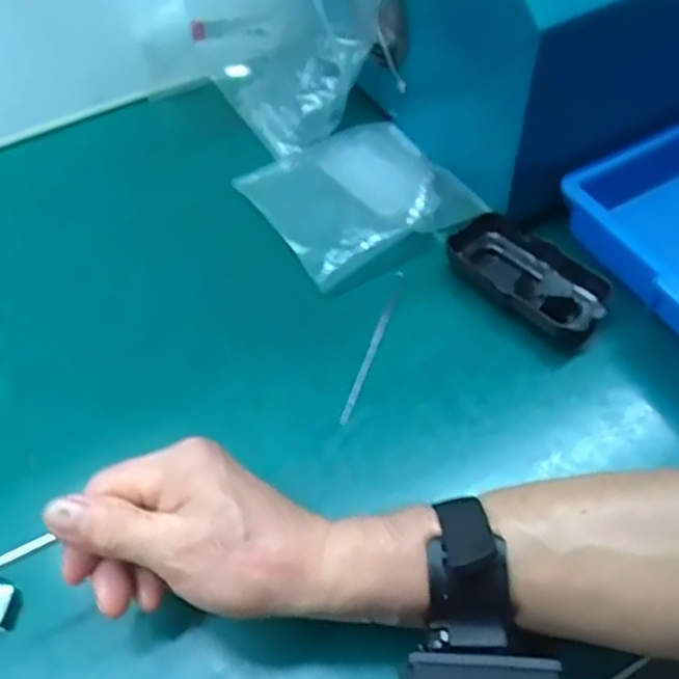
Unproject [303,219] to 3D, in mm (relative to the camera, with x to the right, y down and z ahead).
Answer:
(-26, -87, 510)

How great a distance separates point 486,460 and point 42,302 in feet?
1.07

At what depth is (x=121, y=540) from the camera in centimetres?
31.3

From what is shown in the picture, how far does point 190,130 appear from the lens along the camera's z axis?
1.922 ft

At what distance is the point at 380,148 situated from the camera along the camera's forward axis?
0.54 m

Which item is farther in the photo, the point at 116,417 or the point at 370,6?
the point at 370,6

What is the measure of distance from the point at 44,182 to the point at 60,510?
34.9 centimetres

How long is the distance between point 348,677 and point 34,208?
423mm

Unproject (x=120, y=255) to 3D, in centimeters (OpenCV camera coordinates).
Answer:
(-16.6, -6.3, 53.3)

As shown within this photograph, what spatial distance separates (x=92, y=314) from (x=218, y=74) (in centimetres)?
25.4

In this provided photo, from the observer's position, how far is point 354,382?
1.460ft

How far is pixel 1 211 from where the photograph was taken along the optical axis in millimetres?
556

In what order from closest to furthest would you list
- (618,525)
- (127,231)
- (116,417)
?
(618,525) < (116,417) < (127,231)

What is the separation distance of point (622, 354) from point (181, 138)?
0.38 m

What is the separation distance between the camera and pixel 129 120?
0.60 metres

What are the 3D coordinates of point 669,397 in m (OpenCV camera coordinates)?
(0.208, 0.036, 0.442)

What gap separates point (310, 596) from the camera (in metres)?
0.31

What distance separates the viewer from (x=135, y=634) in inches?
14.33

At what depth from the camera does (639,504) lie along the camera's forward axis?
320mm

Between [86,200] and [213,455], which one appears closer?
[213,455]

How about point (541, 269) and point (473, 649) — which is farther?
point (541, 269)

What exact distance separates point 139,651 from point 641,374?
340 mm

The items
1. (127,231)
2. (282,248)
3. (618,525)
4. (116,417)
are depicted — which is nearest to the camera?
(618,525)
